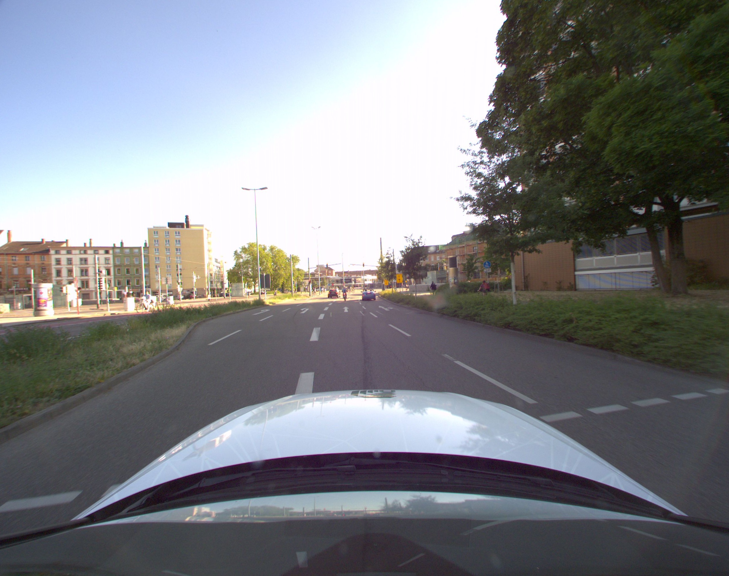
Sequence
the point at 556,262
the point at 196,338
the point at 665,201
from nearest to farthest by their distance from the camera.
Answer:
the point at 196,338, the point at 665,201, the point at 556,262

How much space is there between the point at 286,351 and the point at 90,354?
14.8 feet

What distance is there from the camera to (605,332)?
559cm

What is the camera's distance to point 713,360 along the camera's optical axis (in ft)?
13.4

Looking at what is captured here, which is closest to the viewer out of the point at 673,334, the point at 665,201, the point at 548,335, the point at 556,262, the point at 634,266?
the point at 673,334

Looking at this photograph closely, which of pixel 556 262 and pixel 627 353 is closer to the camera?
pixel 627 353

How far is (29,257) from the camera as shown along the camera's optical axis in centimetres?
7767

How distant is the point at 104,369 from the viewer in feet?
16.6

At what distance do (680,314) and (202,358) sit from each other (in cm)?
992

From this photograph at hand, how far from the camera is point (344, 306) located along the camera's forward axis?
78.5 ft

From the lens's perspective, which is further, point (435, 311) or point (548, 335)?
point (435, 311)

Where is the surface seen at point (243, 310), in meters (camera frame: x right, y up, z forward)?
(-9.43, -1.77, 20.33)

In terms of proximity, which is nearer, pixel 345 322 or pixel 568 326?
pixel 568 326

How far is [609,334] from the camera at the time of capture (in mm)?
5542

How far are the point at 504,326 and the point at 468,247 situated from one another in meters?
58.6

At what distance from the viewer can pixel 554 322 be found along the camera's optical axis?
23.2 ft

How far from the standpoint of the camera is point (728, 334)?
4252mm

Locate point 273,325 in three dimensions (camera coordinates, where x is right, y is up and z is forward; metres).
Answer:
(-4.22, -1.69, 12.01)

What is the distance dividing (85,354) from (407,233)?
18033 millimetres

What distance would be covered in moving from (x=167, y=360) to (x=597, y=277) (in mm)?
29829

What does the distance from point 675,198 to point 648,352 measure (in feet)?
29.7

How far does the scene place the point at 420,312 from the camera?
1664 cm

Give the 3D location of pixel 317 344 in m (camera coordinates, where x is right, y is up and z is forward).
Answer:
(-1.45, -1.60, 7.61)
